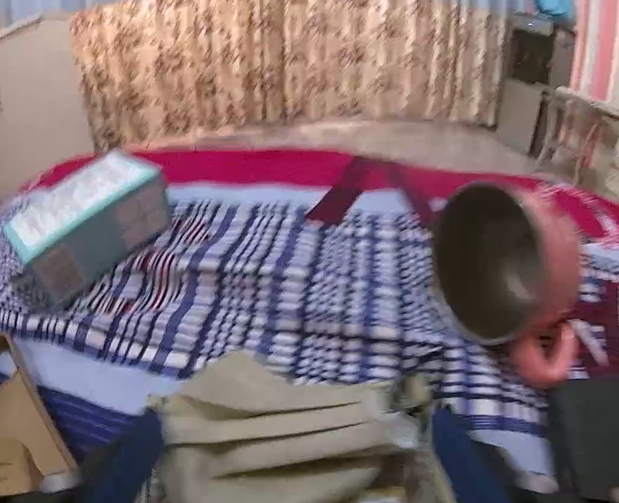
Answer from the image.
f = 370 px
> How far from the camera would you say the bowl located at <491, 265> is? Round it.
approximately 0.17 m
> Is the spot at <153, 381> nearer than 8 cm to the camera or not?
nope
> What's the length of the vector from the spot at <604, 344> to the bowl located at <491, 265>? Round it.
approximately 0.10 m
